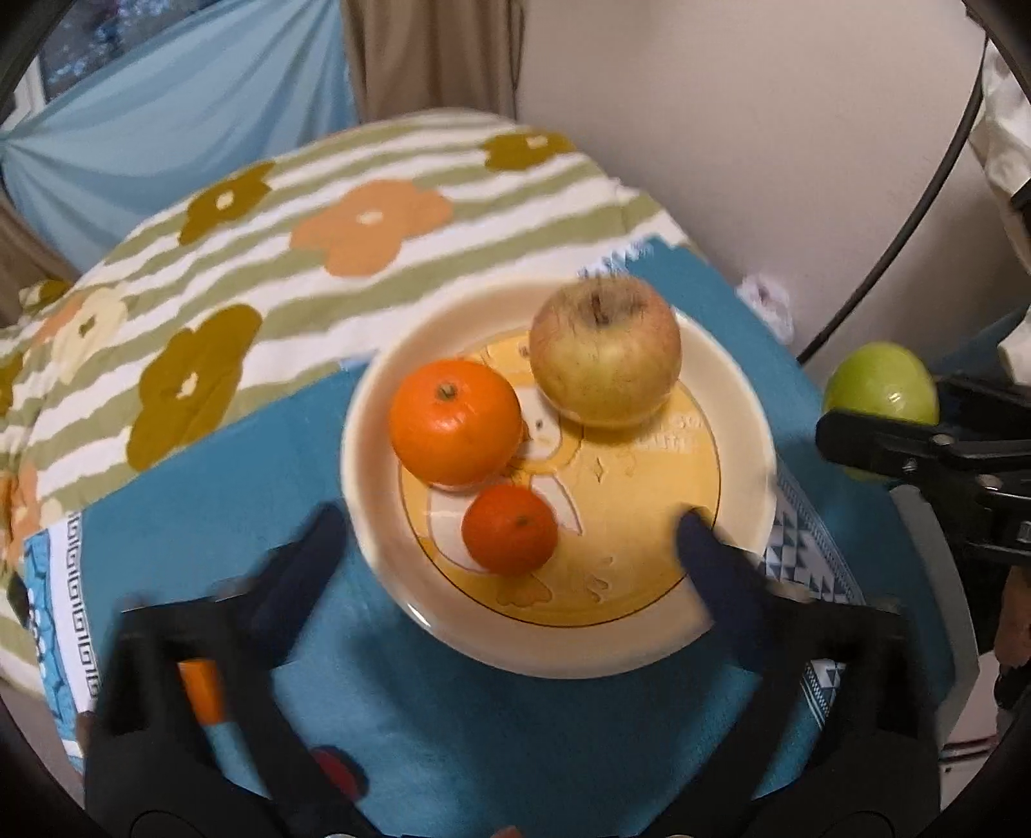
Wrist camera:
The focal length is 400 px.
The flowered quilt near (238, 295) lies at roughly 19.8 in from the camera.
The span of the tangerine near (456, 417) from edge to edge is 2.2 in.
The segment joining the tangerine near (456, 417) and the flowered quilt near (238, 295) has a length of 22.3 in.
